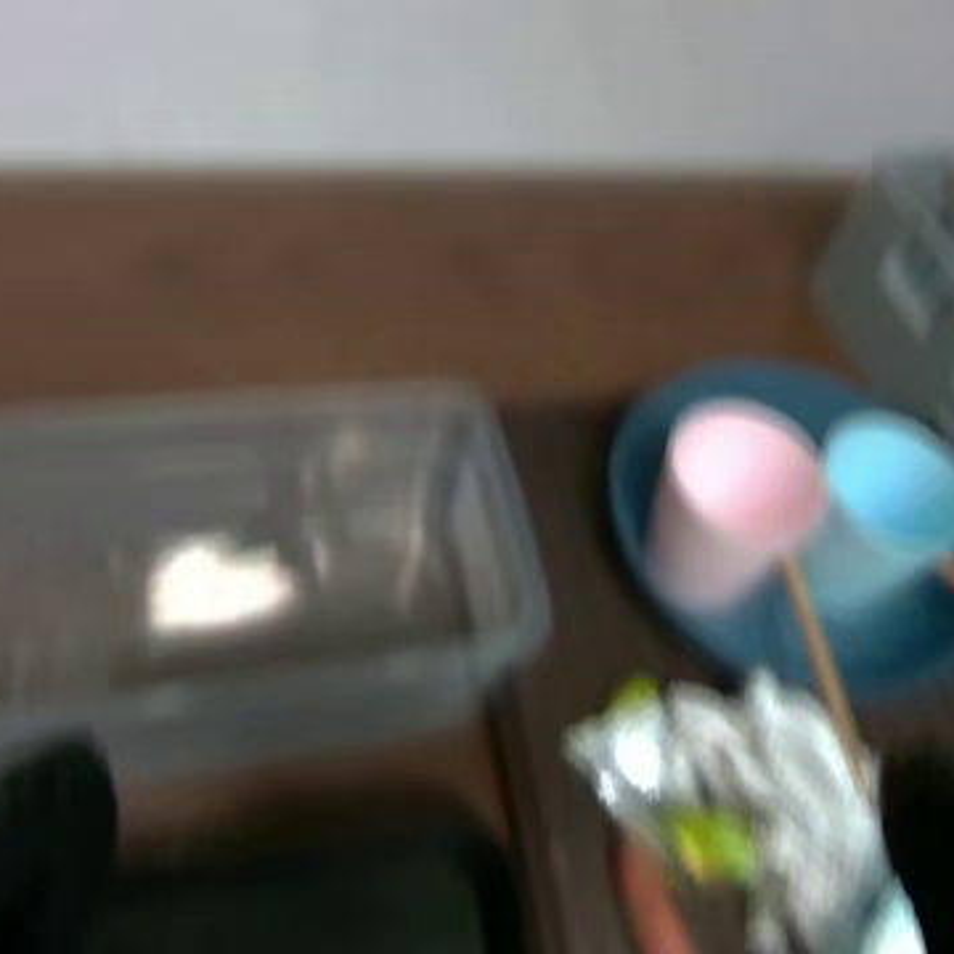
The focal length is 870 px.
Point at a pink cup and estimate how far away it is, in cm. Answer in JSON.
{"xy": [740, 499], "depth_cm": 42.8}
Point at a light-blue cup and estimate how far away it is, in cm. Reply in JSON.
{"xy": [904, 518], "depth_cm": 43.3}
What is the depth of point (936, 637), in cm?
42.0
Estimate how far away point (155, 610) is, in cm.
40.9
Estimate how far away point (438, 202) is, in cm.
63.3
